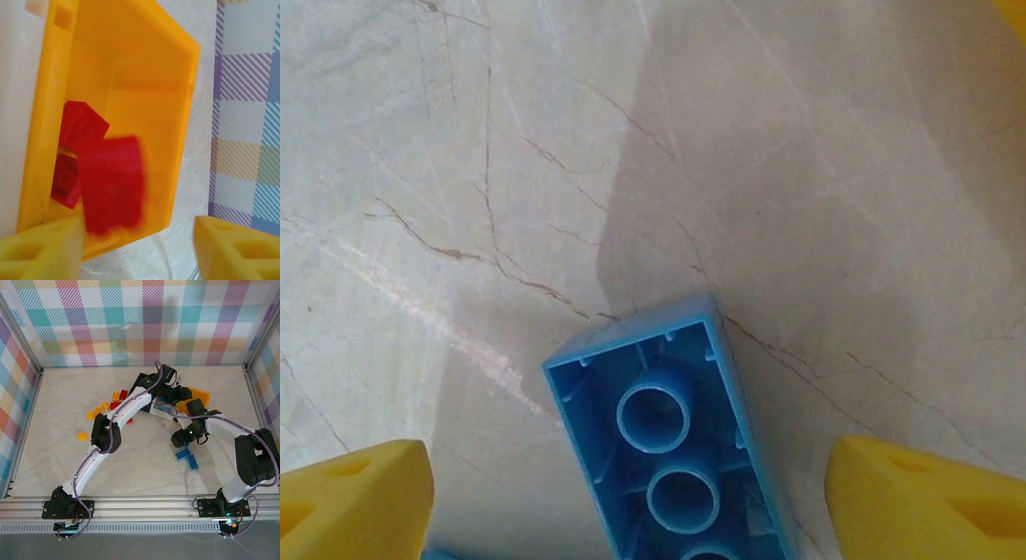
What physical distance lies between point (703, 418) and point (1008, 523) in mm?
54

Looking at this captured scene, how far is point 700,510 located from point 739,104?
0.078 metres

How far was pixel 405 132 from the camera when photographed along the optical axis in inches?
4.63

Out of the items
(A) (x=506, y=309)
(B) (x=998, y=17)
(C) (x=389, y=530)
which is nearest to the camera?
(C) (x=389, y=530)

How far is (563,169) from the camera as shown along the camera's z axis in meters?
0.114

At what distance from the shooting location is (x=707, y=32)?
10.5 cm

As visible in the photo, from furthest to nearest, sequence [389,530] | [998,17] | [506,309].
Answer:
[506,309], [998,17], [389,530]

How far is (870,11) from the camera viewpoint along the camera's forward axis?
10.0cm

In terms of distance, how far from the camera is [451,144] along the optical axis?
0.116 metres

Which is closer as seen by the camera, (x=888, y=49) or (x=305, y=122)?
(x=888, y=49)

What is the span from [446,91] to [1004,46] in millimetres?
109

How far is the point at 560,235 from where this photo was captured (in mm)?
116

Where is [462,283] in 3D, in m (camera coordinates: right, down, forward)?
(-0.043, 0.001, 0.121)

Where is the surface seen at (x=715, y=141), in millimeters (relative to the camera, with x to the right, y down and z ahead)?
(12, -28, 108)

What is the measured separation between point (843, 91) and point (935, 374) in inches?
2.26

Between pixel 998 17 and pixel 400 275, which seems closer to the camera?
pixel 998 17

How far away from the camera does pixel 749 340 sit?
0.114 metres

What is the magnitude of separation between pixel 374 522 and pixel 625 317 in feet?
0.198

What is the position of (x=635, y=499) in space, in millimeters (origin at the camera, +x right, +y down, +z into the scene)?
(-4, 45, 112)

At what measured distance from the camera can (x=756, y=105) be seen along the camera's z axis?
10.6cm

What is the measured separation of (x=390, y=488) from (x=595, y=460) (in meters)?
0.038

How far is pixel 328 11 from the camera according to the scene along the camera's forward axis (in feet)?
0.380

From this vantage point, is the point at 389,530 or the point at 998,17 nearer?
the point at 389,530
